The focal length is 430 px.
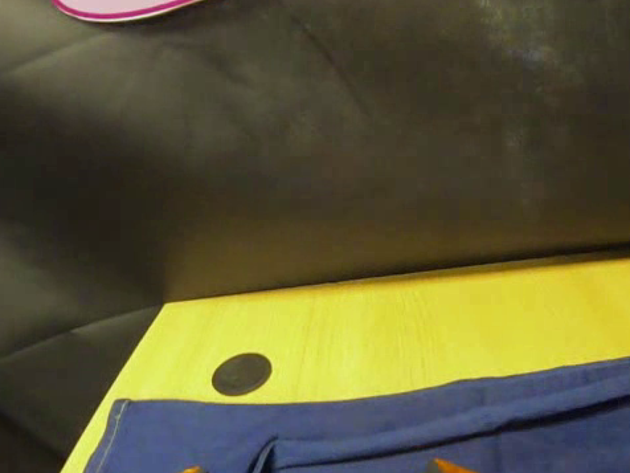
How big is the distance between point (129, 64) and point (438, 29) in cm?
22.7

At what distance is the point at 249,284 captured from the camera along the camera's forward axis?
1.462 ft

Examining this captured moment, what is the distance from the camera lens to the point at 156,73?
286 millimetres

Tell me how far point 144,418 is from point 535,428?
0.330 meters

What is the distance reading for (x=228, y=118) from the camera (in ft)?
1.040

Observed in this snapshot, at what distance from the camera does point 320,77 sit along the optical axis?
292 millimetres

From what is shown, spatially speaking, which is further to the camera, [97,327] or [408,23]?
[97,327]

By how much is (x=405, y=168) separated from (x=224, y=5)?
20.7cm

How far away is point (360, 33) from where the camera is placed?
26.5 cm

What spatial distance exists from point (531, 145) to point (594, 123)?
6.6 centimetres

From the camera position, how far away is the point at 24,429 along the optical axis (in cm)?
48.8

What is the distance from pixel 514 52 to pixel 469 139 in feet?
0.307

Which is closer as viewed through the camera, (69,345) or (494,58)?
(494,58)

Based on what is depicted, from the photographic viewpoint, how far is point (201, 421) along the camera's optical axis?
31.1 cm

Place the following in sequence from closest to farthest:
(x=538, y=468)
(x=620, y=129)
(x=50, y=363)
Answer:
1. (x=538, y=468)
2. (x=620, y=129)
3. (x=50, y=363)

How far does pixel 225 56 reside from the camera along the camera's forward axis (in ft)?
0.914

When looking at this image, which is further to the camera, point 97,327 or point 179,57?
point 97,327

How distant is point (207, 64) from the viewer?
0.283 m

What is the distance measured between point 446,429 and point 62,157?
0.412 m

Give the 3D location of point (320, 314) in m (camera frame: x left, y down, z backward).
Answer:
(-0.006, 0.094, -0.439)

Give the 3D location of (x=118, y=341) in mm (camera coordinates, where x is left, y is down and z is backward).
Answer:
(255, 145, -482)

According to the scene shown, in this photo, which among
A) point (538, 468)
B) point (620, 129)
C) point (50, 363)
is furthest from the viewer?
point (50, 363)

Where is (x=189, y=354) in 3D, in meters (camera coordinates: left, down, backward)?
(0.135, 0.140, -0.417)
